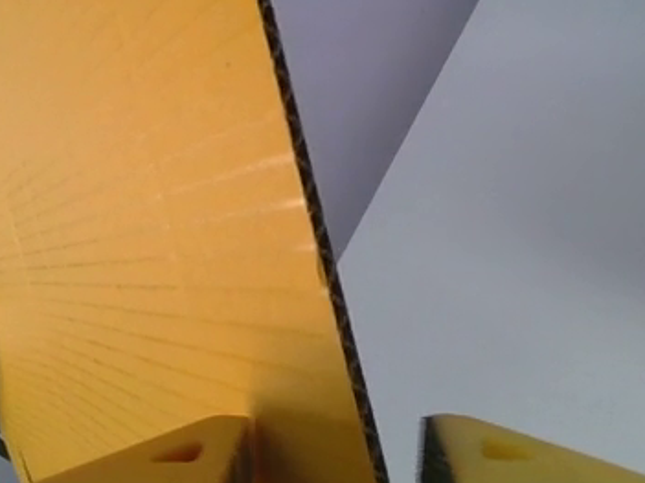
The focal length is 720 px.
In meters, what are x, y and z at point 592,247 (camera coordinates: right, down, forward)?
(0.181, 0.003, 0.480)

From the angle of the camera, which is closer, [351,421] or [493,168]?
[351,421]

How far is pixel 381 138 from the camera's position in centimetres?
86.4

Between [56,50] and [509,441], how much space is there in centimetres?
10.8

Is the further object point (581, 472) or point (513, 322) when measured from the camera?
point (513, 322)

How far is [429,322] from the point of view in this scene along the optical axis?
61.2 cm

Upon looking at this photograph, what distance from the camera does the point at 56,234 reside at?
0.169 meters

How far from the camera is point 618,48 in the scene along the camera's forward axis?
1.769 ft

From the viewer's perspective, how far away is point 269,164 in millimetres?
80

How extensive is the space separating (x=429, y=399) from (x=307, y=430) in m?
0.498

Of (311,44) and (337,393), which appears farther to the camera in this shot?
(311,44)

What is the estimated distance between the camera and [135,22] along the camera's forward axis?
101 mm

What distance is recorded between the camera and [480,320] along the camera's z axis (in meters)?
0.553

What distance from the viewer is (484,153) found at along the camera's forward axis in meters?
0.649

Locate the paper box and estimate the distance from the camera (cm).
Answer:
(90, 166), 13.4 cm

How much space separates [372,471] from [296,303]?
0.065 feet

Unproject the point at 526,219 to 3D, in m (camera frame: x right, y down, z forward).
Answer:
(0.158, -0.018, 0.554)

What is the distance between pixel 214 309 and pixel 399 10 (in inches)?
31.10
